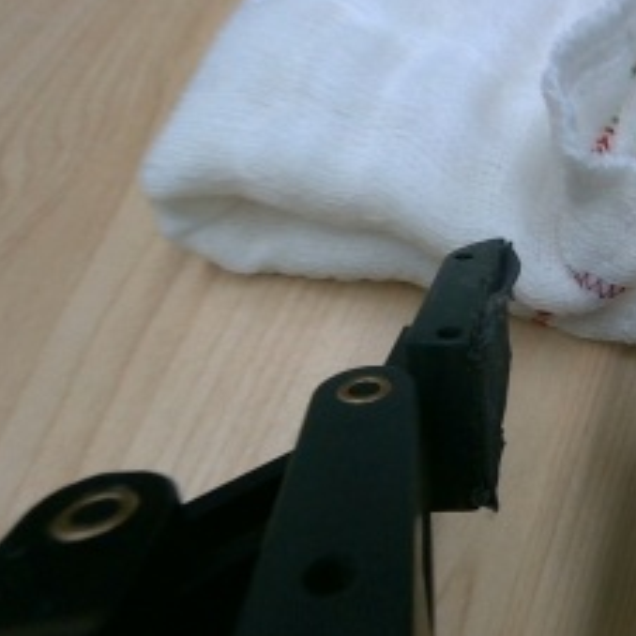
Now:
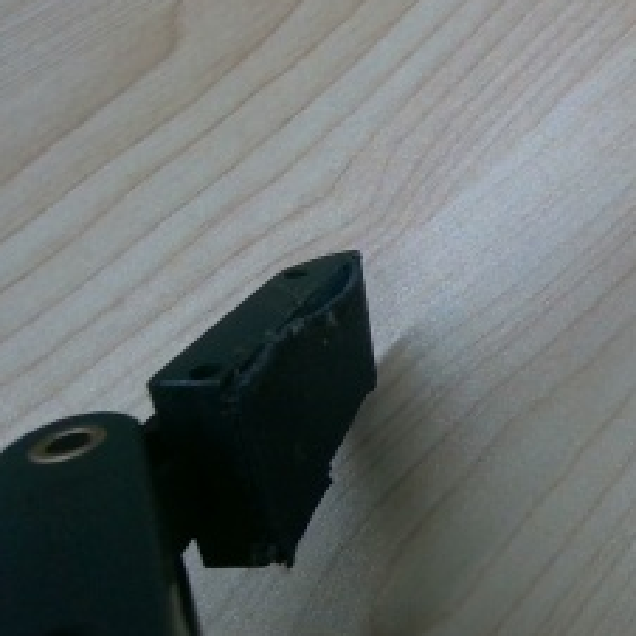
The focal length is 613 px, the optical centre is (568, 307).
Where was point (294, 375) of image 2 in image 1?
on the gripper
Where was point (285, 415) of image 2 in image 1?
on the gripper
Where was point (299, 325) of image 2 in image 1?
on the gripper
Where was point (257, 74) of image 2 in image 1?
out of view
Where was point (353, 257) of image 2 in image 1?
on the gripper
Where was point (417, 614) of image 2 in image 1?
out of view
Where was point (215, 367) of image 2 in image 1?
on the gripper
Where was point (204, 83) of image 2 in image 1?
out of view
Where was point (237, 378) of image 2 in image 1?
on the gripper
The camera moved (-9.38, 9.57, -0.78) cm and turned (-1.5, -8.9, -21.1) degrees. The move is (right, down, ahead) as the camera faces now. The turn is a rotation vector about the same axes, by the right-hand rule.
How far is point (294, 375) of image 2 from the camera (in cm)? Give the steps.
Same point in image 1: it moves with the camera, so can't triangulate
Depth ≈ 7.0 cm
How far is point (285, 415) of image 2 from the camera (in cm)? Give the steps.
Same point in image 1: it moves with the camera, so can't triangulate
Depth ≈ 6.8 cm
